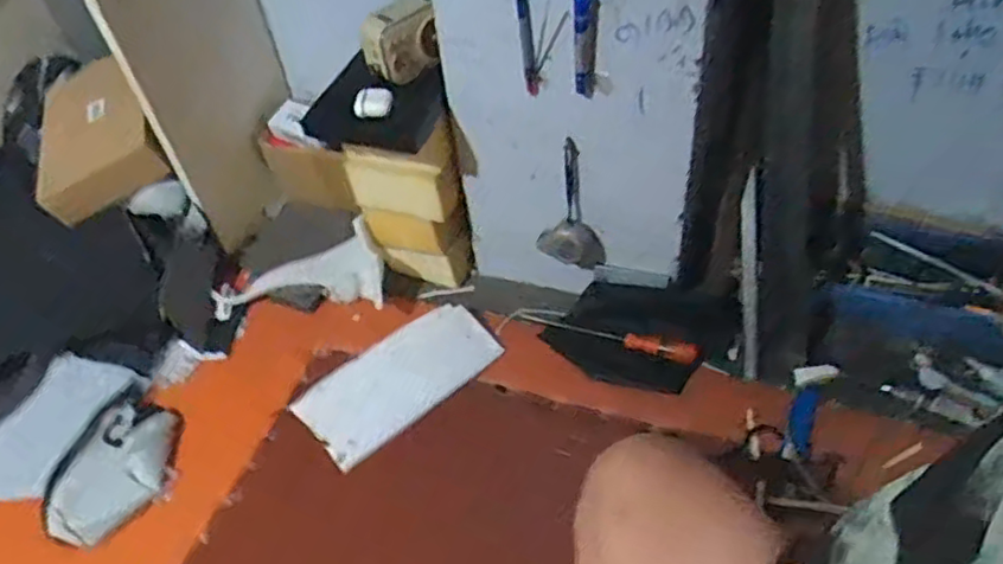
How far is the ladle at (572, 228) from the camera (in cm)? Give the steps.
Endpoints: (566, 137), (601, 265)
Physical span ≈ 18.4 cm
Span in pixels = √((601 − 566)² + (265 − 137)²) = 133 px
Focal length ≈ 760 px
Depth = focal length × physical span ÷ span in pixels = 760 × 18.4 ÷ 133 = 105.1 cm
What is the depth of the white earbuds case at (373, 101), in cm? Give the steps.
Endpoints: (353, 103), (393, 103)
Physical span ≈ 5.1 cm
Span in pixels = 393 − 353 = 40 px
Depth = focal length × physical span ÷ span in pixels = 760 × 5.1 ÷ 40 = 96.9 cm
